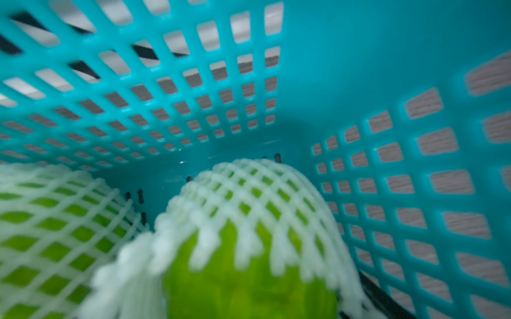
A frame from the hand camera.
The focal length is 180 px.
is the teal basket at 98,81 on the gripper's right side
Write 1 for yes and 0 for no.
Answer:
0
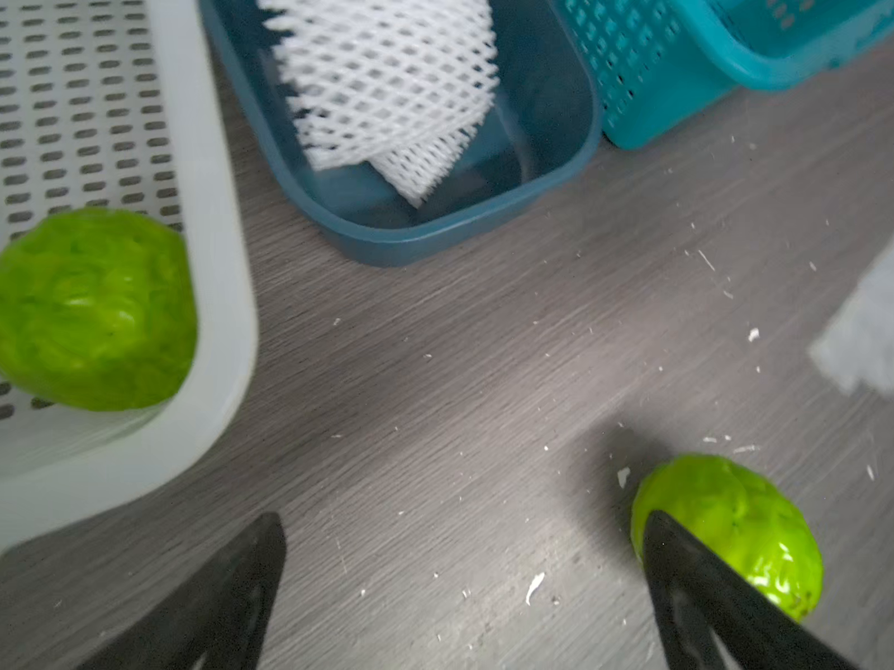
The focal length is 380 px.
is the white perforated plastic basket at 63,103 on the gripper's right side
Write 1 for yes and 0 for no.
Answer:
0
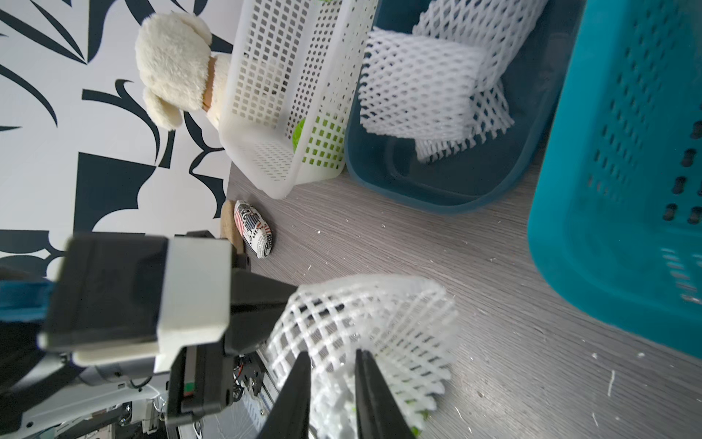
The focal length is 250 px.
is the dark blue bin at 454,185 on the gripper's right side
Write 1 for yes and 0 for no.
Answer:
1
